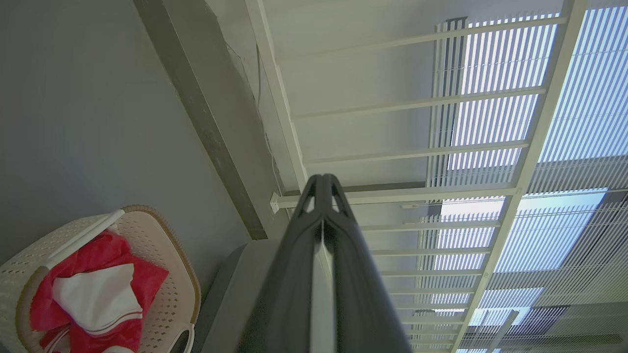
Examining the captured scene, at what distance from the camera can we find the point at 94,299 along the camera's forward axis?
1.156ft

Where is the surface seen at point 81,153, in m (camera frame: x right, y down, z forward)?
(-0.416, -0.027, 0.413)

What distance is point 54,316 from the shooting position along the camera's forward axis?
1.037 ft

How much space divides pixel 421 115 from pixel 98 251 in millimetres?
1062

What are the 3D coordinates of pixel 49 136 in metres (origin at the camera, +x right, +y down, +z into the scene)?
(-0.427, -0.052, 0.367)

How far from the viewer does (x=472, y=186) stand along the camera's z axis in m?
0.959

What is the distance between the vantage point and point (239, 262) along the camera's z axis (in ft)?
2.300

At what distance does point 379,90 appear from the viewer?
37.87 inches

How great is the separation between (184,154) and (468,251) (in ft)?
4.117

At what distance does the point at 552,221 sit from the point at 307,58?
1.387 meters

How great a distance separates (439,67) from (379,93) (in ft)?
0.770

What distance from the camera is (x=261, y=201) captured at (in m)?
0.967

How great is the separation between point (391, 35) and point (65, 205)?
0.956m

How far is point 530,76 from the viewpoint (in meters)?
0.749

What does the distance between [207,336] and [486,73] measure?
43.27 inches

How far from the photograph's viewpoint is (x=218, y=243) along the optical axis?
789 mm

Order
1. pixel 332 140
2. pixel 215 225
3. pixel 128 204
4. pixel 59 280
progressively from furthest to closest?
pixel 332 140, pixel 215 225, pixel 128 204, pixel 59 280

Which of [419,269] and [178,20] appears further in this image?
[419,269]

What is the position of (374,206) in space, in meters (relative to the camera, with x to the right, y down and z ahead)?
(0.299, 0.184, 1.172)

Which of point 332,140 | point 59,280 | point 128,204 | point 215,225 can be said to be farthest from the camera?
point 332,140

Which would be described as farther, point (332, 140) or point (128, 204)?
point (332, 140)

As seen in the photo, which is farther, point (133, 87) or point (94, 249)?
point (133, 87)

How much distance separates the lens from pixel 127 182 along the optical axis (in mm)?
498
